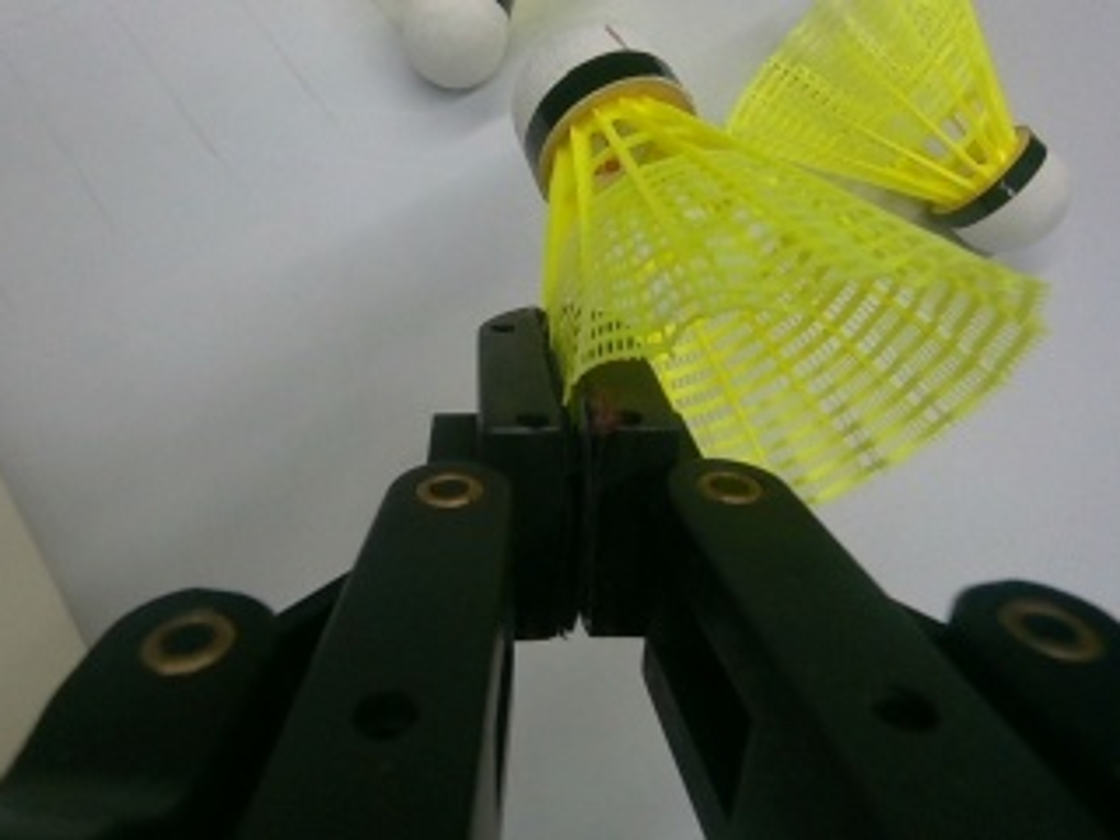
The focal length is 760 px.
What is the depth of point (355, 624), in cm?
6.2
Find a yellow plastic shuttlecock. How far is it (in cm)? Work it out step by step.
Position in the image: (908, 117)
Endpoints: (785, 38), (1061, 167)
Size in the image = √((1061 − 785)² + (167 − 38)²) = 305 px
True size ≈ 7.7 cm
Distance from the camera = focal length × true size / size in the image = 760 × 7.7 / 305 = 19.2 cm
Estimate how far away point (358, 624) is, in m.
0.06
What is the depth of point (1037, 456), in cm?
18.5
